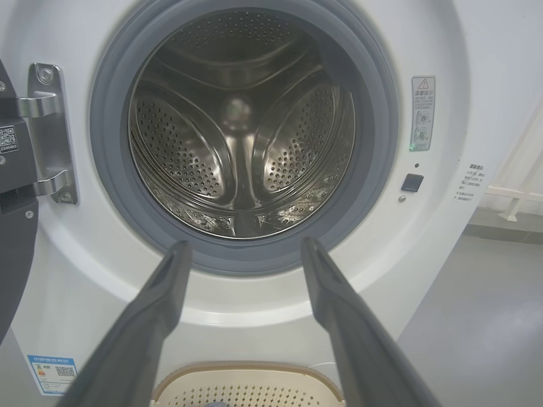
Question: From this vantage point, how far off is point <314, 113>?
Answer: 0.606 m

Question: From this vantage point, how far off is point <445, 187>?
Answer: 0.343 m

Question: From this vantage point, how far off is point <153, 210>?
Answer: 0.334 m

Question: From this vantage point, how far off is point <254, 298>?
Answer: 0.394 m

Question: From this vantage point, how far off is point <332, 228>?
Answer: 0.363 m

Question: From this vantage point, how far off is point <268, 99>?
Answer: 0.600 m

